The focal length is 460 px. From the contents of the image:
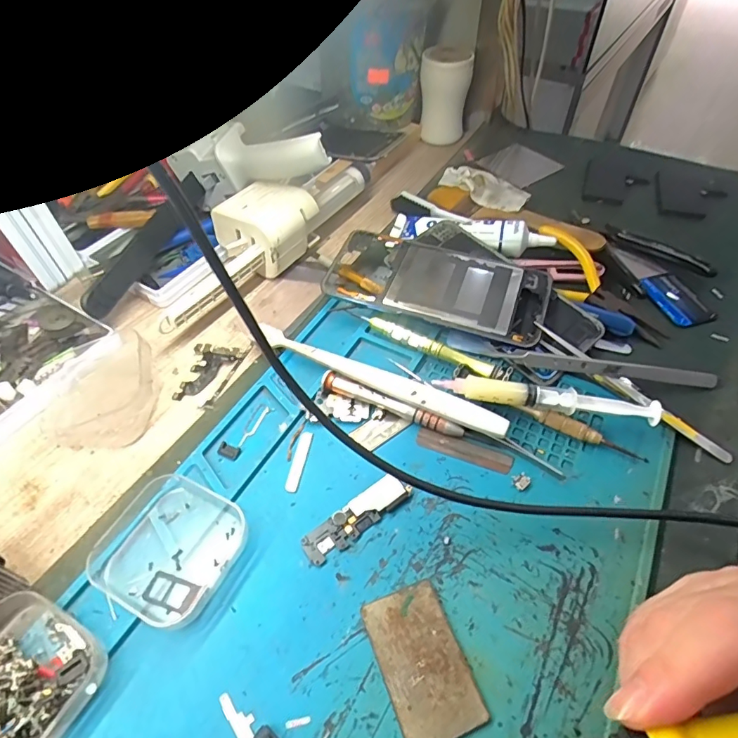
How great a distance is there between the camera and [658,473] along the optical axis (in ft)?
0.859

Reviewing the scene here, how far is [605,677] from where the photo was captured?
0.669 feet

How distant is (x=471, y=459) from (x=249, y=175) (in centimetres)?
29.6

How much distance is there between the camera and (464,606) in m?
0.225

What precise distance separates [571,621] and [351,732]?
0.111 meters

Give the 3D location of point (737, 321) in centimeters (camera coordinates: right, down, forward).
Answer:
(26.2, -3.4, 33.0)

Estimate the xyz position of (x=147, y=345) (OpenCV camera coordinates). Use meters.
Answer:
(-0.161, -0.017, 0.337)

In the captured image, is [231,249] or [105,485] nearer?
[105,485]

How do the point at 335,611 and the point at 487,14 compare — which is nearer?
the point at 335,611

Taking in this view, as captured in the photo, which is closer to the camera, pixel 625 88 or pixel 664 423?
pixel 664 423

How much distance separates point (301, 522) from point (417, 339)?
14.1 centimetres

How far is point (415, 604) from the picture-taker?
22.4cm

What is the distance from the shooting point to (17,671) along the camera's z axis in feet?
0.641

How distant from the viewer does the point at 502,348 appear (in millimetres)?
316

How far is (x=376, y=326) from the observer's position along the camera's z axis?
331 millimetres

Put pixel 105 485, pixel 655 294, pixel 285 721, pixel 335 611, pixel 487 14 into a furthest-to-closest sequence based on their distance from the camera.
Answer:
pixel 487 14 → pixel 655 294 → pixel 105 485 → pixel 335 611 → pixel 285 721

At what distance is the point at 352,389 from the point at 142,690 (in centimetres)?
18.2

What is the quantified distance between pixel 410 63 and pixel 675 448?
0.428 meters

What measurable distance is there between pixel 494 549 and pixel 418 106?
46.8 centimetres

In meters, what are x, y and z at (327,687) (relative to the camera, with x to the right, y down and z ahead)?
(-0.018, 0.142, 0.206)

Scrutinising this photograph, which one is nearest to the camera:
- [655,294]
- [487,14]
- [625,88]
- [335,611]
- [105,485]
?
[335,611]

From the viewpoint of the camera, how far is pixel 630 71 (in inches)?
69.21

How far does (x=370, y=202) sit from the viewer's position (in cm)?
46.0
